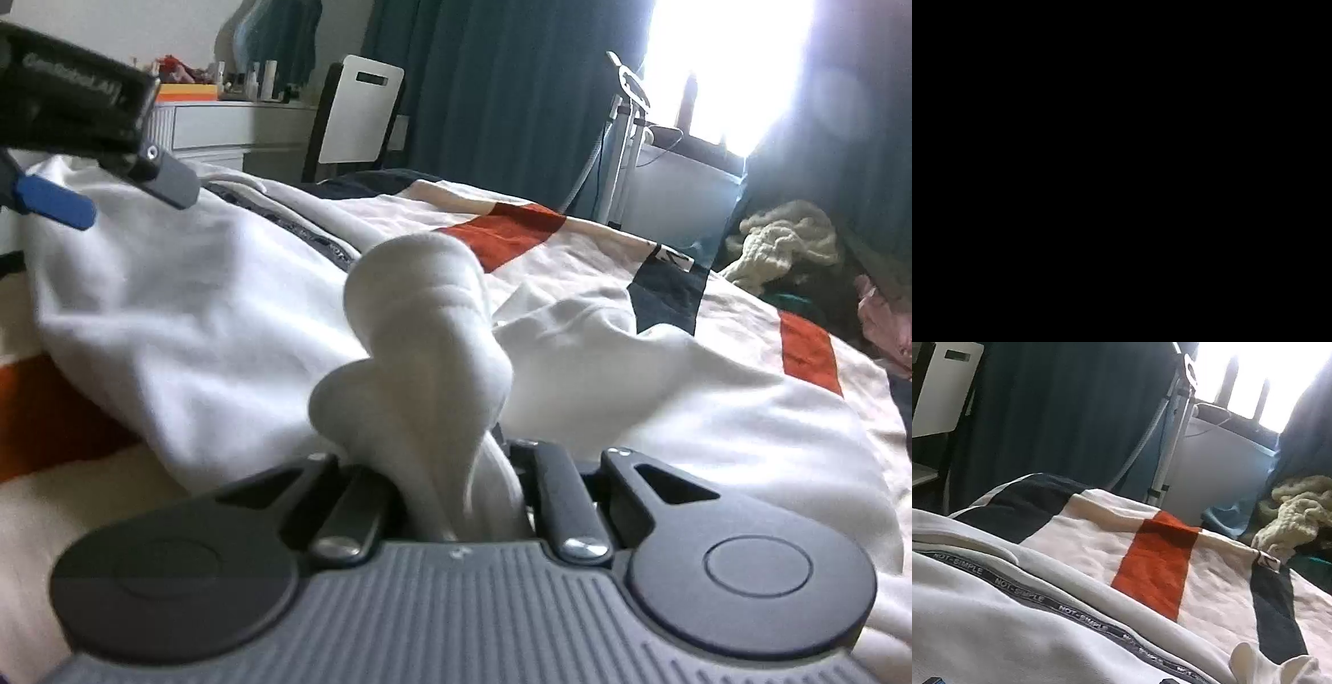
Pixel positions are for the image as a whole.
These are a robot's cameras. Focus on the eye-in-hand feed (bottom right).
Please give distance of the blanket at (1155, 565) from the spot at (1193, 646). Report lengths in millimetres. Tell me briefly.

Somewhere around 203 mm.

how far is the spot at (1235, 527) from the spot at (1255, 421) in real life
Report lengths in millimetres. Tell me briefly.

Around 591 mm.

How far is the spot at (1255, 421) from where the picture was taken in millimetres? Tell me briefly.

About 1727 mm from the camera.

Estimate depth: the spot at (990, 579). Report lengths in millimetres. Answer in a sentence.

It's about 272 mm away.

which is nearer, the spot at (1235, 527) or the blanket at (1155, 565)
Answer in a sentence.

The blanket at (1155, 565) is closest.

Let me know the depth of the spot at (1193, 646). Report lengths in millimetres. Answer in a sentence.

The spot at (1193, 646) sits about 307 mm away.

